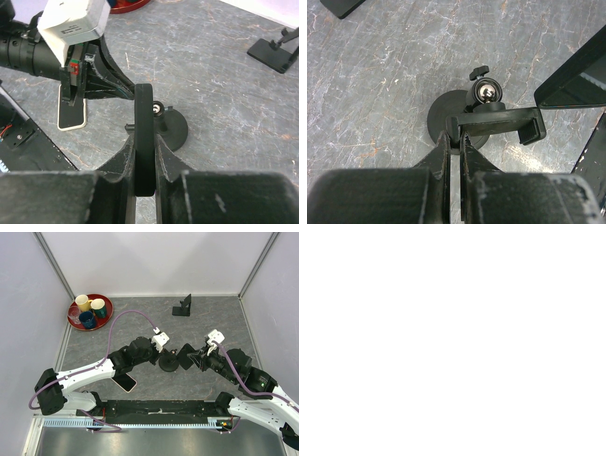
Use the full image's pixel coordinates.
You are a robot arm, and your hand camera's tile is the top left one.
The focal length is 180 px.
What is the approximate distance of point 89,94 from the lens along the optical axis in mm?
267

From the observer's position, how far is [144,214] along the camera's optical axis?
1.248 ft

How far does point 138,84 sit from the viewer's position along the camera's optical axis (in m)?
0.12

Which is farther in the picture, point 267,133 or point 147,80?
point 147,80

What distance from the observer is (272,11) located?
574mm

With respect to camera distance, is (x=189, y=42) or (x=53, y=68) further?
(x=189, y=42)

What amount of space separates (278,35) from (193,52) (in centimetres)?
25.6

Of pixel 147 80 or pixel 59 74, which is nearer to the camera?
pixel 59 74

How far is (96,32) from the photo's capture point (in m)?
0.15

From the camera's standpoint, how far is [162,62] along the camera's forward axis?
1.780 feet

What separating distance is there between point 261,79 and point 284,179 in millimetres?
541

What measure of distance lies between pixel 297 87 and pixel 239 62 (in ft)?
0.51

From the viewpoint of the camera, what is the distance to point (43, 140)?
476mm

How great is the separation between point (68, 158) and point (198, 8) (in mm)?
627

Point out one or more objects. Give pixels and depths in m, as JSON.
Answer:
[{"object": "phone", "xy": [144, 107], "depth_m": 0.117}]

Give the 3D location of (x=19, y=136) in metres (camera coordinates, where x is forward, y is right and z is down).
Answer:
(0.475, -0.341, 0.064)

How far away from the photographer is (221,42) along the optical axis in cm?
55.2

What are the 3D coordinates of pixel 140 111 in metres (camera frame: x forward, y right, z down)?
(0.116, -0.005, -0.001)
